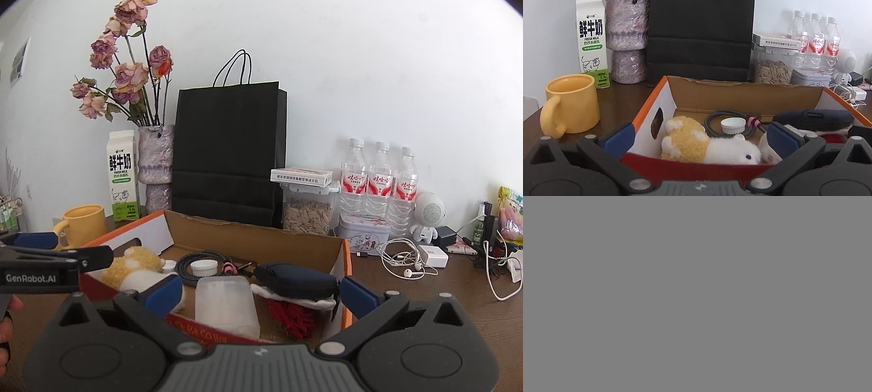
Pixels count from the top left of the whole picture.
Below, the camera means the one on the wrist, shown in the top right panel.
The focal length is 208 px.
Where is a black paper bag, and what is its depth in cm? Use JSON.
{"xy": [702, 21], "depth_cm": 47.9}
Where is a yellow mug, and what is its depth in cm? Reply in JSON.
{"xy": [570, 104], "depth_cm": 27.3}
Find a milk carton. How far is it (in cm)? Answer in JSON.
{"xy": [592, 41], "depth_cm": 43.9}
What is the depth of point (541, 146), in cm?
6.8
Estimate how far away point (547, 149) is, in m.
0.07
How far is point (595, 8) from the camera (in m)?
0.43
